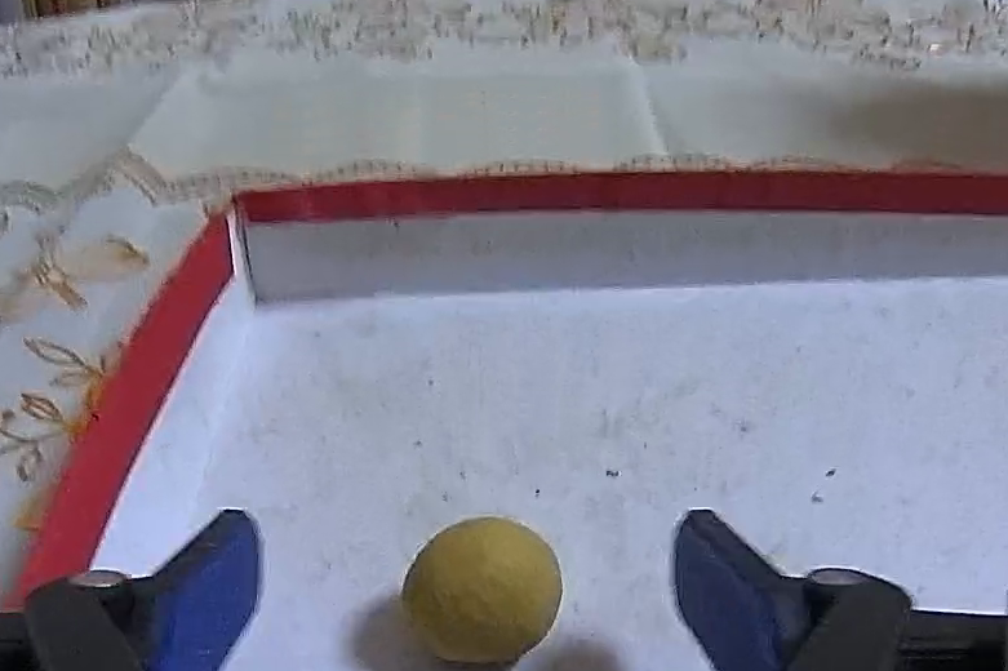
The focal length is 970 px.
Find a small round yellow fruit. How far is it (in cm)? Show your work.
Location: (482, 591)
Edge pixels: (406, 573), (559, 611)
Size in pixels = √((559 - 406)² + (611 - 573)²) = 158 px
Actual size ≈ 2.8 cm
Distance from the camera = focal length × actual size / size in pixels = 970 × 2.8 / 158 = 17.2 cm
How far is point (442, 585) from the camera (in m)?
0.164
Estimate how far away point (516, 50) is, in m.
0.445
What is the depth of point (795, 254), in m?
0.264
